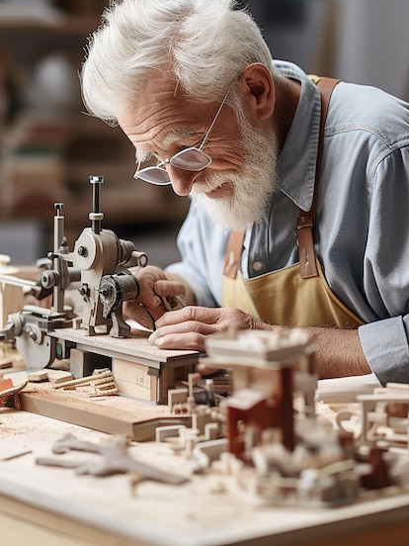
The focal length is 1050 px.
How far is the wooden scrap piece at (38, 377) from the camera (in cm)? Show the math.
Endpoints: (26, 377), (47, 375)
Physical span ≈ 5.0 cm
Span in pixels = √((47 − 26)² + (377 − 375)²) = 21 px
Depth = focal length × physical span / span in pixels = 1050 × 5.0 / 21 = 250.0 cm
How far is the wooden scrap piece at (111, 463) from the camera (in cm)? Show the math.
Endpoints: (35, 462), (187, 478)
Physical span ≈ 27.1 cm
Span in pixels = √((187 − 35)² + (478 − 462)²) = 153 px
Depth = focal length × physical span / span in pixels = 1050 × 27.1 / 153 = 186.0 cm
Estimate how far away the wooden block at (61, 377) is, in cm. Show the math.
Endpoints: (47, 376), (73, 377)
Physical span ≈ 6.1 cm
Span in pixels = √((73 − 47)² + (377 − 376)²) = 26 px
Depth = focal length × physical span / span in pixels = 1050 × 6.1 / 26 = 246.3 cm
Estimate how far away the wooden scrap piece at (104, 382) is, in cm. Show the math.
Endpoints: (90, 385), (116, 385)
Physical span ≈ 5.8 cm
Span in pixels = 116 − 90 = 26 px
Depth = focal length × physical span / span in pixels = 1050 × 5.8 / 26 = 234.2 cm
